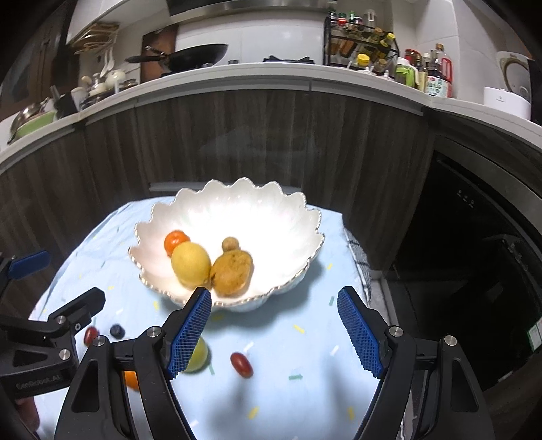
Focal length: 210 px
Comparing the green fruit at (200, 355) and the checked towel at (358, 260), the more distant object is the checked towel.
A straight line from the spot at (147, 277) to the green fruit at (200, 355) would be 0.11 meters long.
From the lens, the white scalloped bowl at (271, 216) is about 0.38 meters away.
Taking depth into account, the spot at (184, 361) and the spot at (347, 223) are 0.71 meters apart.
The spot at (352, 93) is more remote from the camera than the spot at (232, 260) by 0.19 meters.
